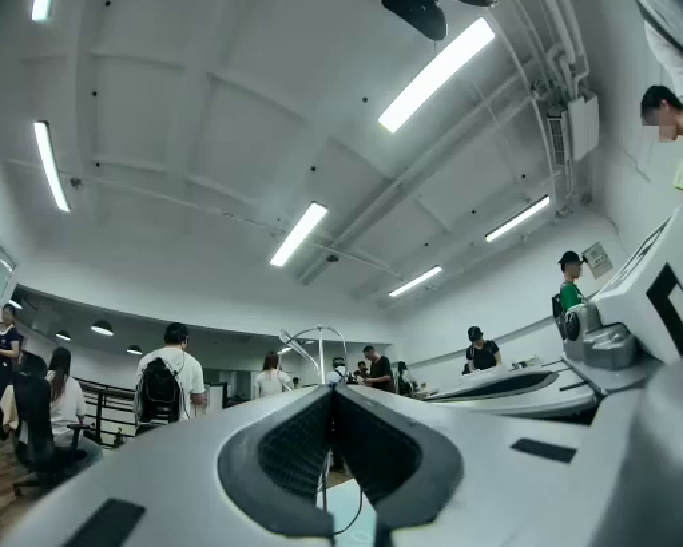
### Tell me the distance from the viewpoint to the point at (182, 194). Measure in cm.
253.0 cm

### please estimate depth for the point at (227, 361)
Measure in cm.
532.4 cm

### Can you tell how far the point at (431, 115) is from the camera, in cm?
211.7 cm

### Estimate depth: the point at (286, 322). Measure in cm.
363.8 cm

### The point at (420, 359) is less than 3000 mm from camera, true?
No

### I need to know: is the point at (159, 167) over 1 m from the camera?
Yes

